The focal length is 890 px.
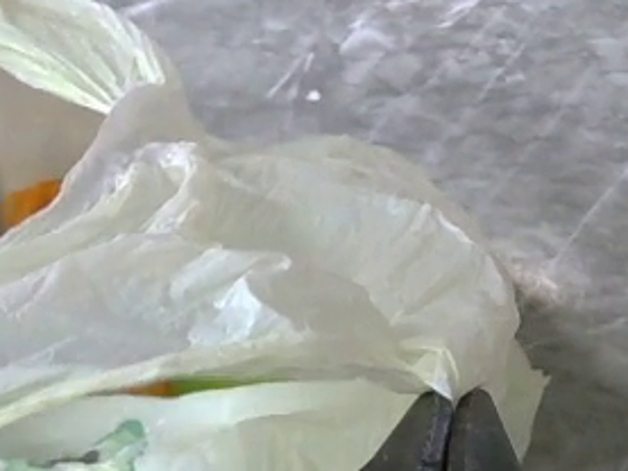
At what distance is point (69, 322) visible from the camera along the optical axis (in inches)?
5.93

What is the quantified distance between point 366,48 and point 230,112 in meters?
0.072

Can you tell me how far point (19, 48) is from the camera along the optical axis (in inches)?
9.44

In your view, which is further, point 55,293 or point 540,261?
point 540,261

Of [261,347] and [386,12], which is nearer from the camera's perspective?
[261,347]

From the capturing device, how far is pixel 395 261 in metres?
0.168

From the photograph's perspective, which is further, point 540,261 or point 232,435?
point 540,261

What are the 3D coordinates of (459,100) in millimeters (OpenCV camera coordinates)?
(65, -61, 401)

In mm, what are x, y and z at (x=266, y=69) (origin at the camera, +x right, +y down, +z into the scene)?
(-21, -79, 443)

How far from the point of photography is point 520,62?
0.394 metres

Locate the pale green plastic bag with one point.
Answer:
(266, 261)

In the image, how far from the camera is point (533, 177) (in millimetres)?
380

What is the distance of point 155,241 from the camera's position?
0.505 ft

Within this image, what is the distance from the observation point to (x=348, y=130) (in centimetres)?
41.8

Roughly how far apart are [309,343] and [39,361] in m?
0.042

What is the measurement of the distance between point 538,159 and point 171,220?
0.832 ft

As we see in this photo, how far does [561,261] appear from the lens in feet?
1.203

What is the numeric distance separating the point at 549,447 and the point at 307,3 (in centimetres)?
23.8
